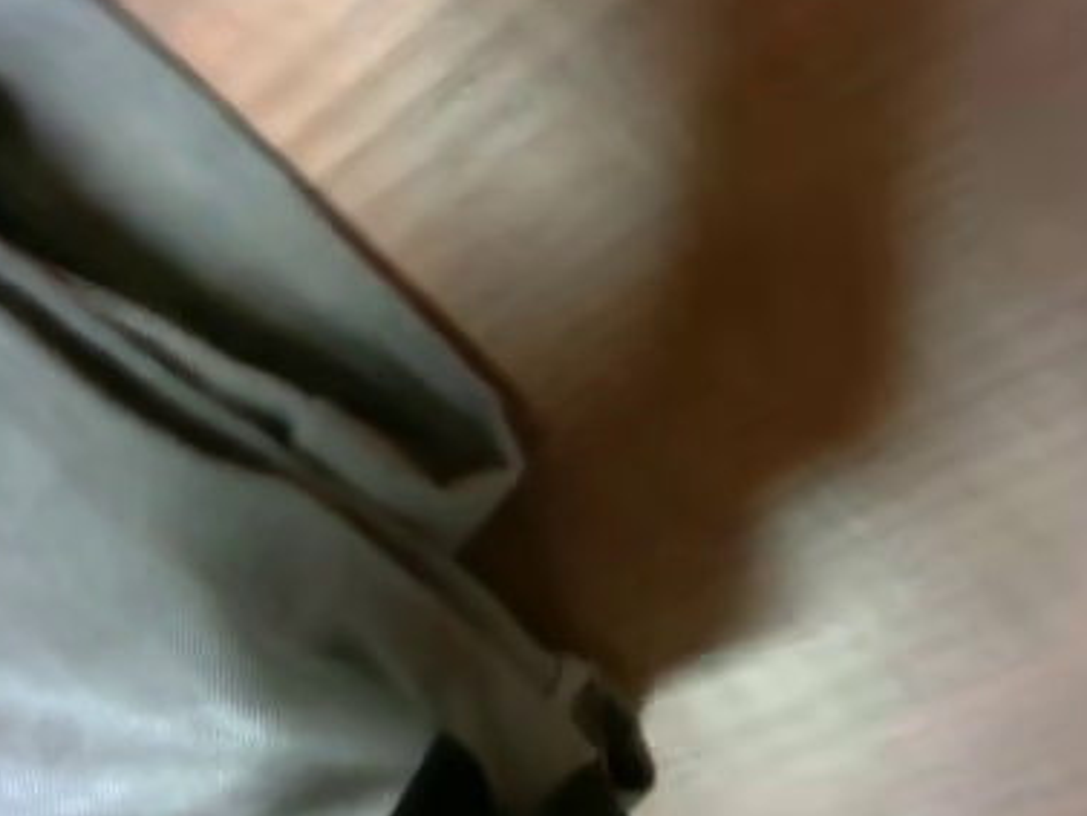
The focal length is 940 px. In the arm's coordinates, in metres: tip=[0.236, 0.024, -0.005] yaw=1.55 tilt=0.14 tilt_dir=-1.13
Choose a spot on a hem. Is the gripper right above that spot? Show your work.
Hem: at (531, 754)
Going straight down, the gripper lands at: (514, 723)
Offset right in the picture ≈ 0.003 m
Offset up in the picture ≈ 0.009 m, ignoring height (the point only appears below the landing spot because of the viewpoint)
Picture right, in the arm's axes = (cos(yaw), sin(yaw)) = (cos(1.55), sin(1.55)) = (0.021, 1.000)
Picture up, in the arm's axes = (-sin(yaw), cos(yaw)) = (-1.000, 0.021)
Move = offset right · picture right + offset up · picture up = 0.003 · (0.021, 1.000) + 0.009 · (-1.000, 0.021) = (-0.009, 0.003) m
Target = tip + move = (0.236, 0.024) + (-0.009, 0.003) = (0.227, 0.027) m
Length of the move = √((-0.009)² + 0.003²) = 0.009 m
Lined up (within 0.02 m)? 0.009 < 0.02, so yes
